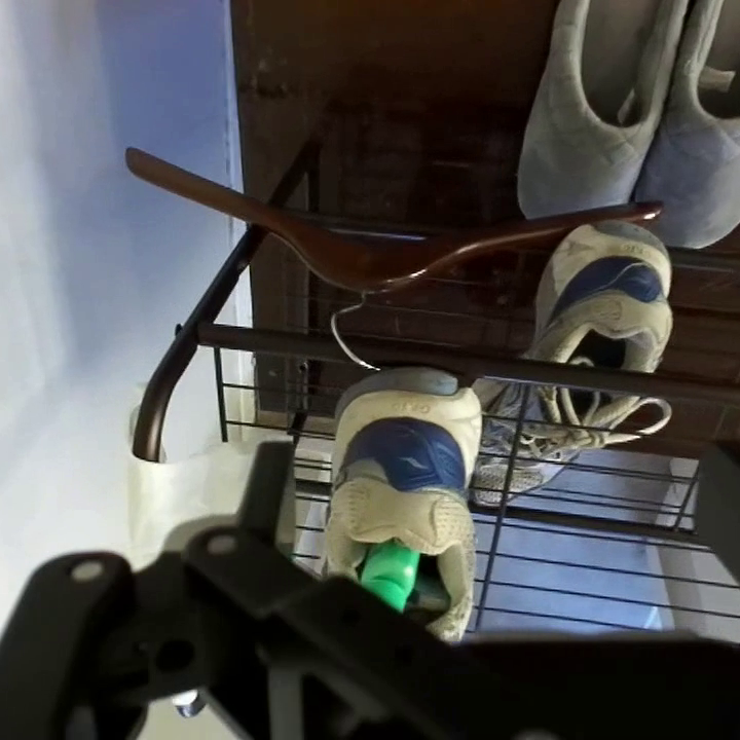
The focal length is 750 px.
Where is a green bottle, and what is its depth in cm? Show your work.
Position in the image: (390, 575)
Endpoints: (364, 560), (415, 585)
Apparent size = √((415 - 364)² + (585 - 560)²) = 57 px
Physical size ≈ 2.9 cm
Depth = focal length × physical size / apparent size = 750 × 2.9 / 57 = 38.2 cm
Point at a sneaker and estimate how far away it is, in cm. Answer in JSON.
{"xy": [405, 483], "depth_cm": 37.6}
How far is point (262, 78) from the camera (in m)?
0.671
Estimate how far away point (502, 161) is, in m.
0.680
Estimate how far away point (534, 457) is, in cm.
59.7
